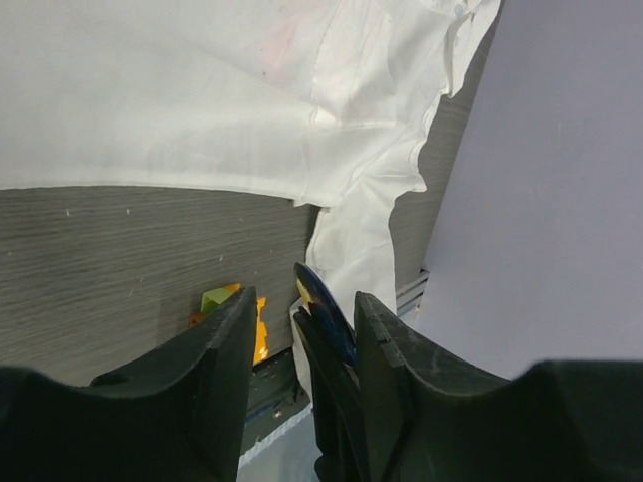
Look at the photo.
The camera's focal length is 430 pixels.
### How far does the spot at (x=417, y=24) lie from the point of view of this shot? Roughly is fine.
44cm.

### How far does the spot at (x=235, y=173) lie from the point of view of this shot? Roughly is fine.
29cm.

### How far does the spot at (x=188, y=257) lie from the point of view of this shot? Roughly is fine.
30cm.

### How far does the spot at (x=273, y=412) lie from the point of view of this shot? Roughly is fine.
49cm.

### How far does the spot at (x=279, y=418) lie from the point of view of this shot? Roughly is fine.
50cm.

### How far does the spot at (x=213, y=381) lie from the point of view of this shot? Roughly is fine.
8cm.

